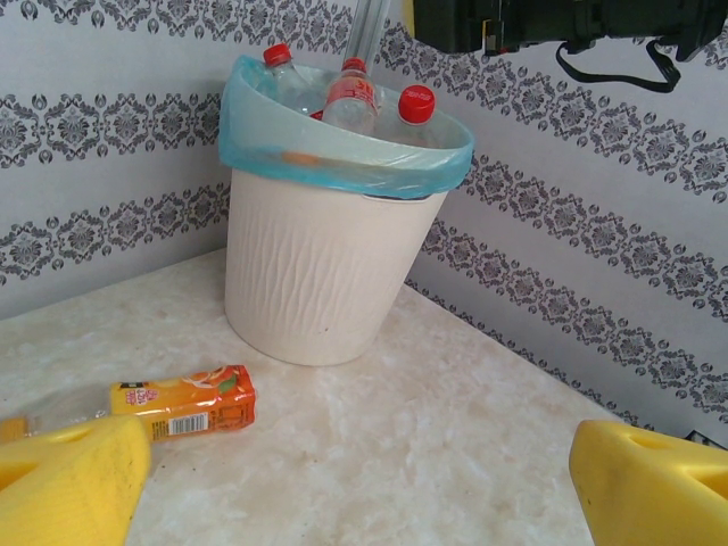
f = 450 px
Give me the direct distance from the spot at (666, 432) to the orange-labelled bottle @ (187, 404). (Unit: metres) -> Around 0.699 m
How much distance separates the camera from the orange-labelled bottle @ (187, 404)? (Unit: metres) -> Around 0.400 m
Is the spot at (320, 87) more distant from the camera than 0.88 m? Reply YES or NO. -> NO
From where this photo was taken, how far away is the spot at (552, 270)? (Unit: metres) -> Around 0.702 m
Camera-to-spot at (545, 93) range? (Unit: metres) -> Around 0.627 m
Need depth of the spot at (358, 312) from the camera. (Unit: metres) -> Around 0.521 m
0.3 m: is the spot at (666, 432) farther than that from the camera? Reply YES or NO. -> YES
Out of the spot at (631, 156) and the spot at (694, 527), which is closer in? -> The spot at (694, 527)
